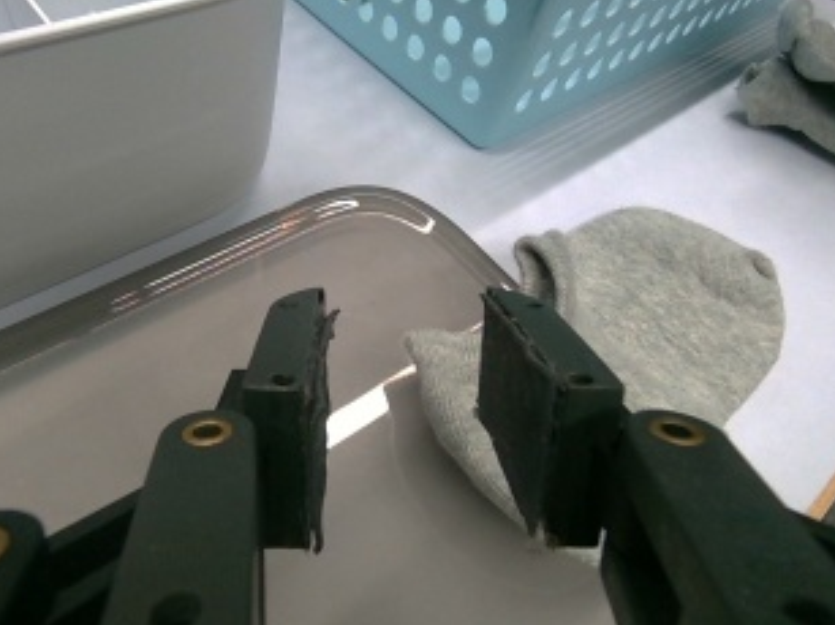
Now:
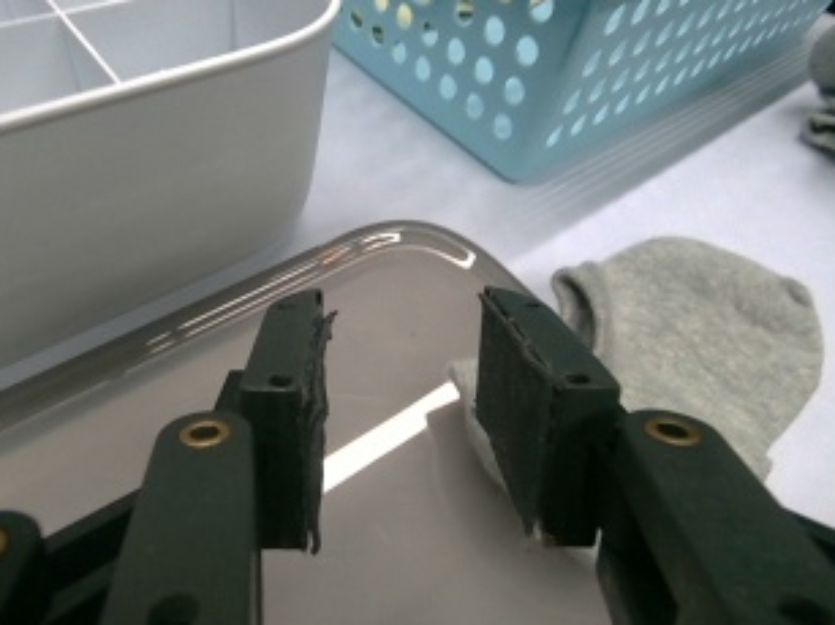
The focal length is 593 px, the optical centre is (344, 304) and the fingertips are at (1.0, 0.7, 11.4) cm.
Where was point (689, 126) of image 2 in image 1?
[660, 95]
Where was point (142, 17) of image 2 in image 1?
out of view
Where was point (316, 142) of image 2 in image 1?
[273, 100]
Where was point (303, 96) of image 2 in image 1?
[258, 49]
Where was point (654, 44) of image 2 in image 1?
[627, 6]
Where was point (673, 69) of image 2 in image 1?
[647, 34]
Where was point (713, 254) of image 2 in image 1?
[680, 225]
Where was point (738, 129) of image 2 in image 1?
[709, 99]
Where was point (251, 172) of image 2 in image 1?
[203, 128]
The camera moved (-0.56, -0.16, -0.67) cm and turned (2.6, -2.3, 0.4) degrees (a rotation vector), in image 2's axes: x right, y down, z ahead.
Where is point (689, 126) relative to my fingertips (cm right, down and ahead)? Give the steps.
Same point in image 1: (660, 95)
Lens distortion: small
With the camera's turn undone = (660, 95) rotated by (-2.6, 2.3, -0.4) degrees = (685, 118)
Parallax in y = 118 - 126 = -8 px, too small to triangulate
Depth ≈ 27.8 cm
Right of the camera ≈ 16.4 cm
Down from the camera ≈ -8.5 cm
From the fingertips = (right, down, depth) - fingertips = (16.4, -8.5, 27.8) - (1.0, 0.7, 11.4) = (15.4, -9.2, 16.4) cm
Between the fingers? no
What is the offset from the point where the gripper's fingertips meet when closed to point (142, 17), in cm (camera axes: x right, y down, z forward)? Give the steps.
Same point in image 1: out of view, so can't triangulate
Depth ≈ 19.2 cm
Right of the camera = (x - centre x) * depth / focal length = (142 - 344) * 19.2 / 593 = -6.5 cm
Down from the camera = (y - centre y) * depth / focal length = (17 - 304) * 19.2 / 593 = -9.3 cm
From the fingertips = (right, down, depth) - fingertips = (-6.5, -9.3, 19.2) - (1.0, 0.7, 11.4) = (-7.5, -10.0, 7.8) cm
Between the fingers? no
